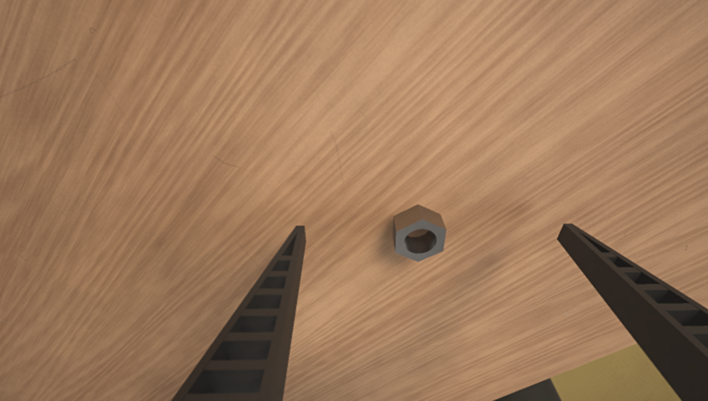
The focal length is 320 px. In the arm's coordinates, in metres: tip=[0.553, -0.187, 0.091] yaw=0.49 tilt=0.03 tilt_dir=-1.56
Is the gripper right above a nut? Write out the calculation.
Nut: pixel (422, 242)
Going straight down, the gripper lands at: (425, 206)
Error right in the picture: about 0.000 m
Error up in the picture: about -0.016 m
Picture right, in the arm's axes = (cos(yaw), sin(yaw)) = (cos(0.49), sin(0.49)) = (0.882, 0.471)
Picture up, in the arm's axes = (-sin(yaw), cos(yaw)) = (-0.471, 0.882)
Move = error right * picture right + error up * picture up = 0.000 * (0.882, 0.471) + (-0.016) * (-0.471, 0.882) = (0.008, -0.014) m
Target = tip + move = (0.553, -0.187) + (0.008, -0.014) = (0.561, -0.201) m
Distance to move = sqrt(0.008^2 + (-0.014)^2) = 0.016 m
Lined up (within 0.02 m)? 0.016 < 0.02, so yes
